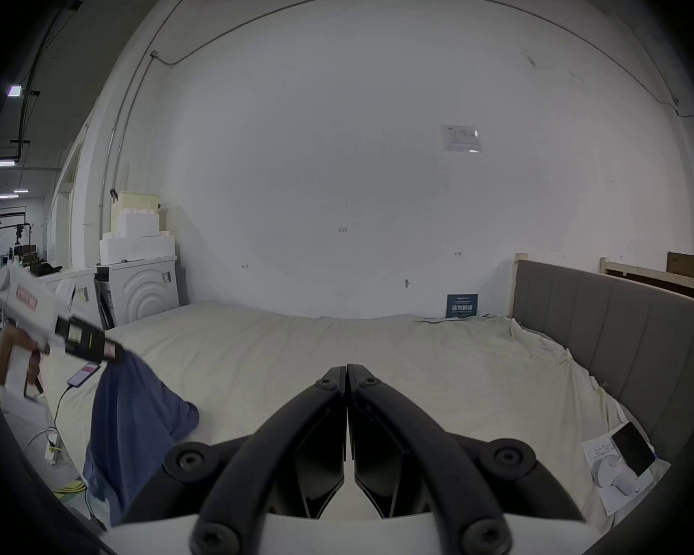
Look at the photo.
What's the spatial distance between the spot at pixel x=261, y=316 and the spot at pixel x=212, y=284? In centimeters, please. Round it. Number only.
57
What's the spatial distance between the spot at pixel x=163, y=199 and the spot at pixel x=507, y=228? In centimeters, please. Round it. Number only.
255
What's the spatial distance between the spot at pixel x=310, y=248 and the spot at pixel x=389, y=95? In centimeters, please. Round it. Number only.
102
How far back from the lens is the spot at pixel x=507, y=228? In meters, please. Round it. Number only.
1.00
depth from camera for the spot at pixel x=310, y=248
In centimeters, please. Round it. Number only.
123
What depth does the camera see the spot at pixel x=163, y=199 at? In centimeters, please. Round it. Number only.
144
